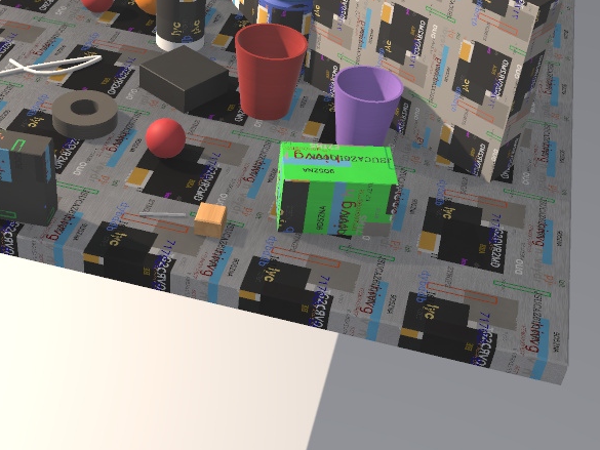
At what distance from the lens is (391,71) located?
43.99 inches

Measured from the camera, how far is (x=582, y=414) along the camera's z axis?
1.699m

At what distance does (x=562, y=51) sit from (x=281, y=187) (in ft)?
1.865

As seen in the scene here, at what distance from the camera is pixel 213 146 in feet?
3.595

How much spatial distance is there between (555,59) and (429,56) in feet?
1.077

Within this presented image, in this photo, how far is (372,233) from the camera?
1000mm

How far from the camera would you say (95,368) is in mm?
1668

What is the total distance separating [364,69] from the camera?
3.639ft

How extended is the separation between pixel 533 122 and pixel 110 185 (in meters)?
0.520

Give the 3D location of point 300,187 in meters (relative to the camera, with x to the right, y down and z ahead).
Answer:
(0.000, -0.037, 0.957)

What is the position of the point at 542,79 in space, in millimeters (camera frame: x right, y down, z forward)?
(315, -190, 1283)

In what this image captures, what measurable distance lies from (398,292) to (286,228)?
13.2cm

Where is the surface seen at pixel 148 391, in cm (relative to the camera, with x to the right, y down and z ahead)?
(-25.3, 27.7, 164.2)

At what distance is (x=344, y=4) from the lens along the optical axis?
3.677 feet

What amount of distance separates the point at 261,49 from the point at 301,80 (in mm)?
86

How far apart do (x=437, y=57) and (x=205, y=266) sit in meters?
0.347

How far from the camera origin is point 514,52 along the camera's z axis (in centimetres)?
99.8

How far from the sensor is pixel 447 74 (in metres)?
1.066
